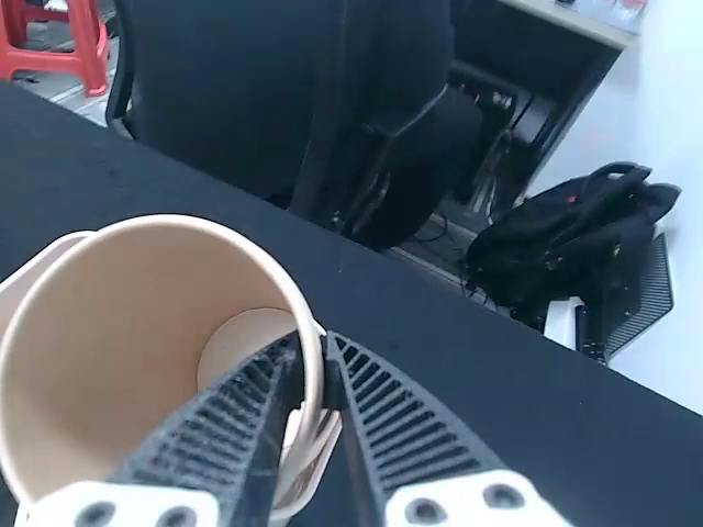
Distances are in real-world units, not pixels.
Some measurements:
[INFO] measured distance the spot at 397,267 to the spot at 207,68: 37.0 cm
[INFO] distant one of the spot at 304,435, the spot at 350,281: the spot at 350,281
[INFO] measured depth of the spot at 397,267: 44.9 cm
[INFO] the spot at 491,349 range from camera: 41.6 cm
[INFO] camera range to the spot at 38,349: 14.2 cm
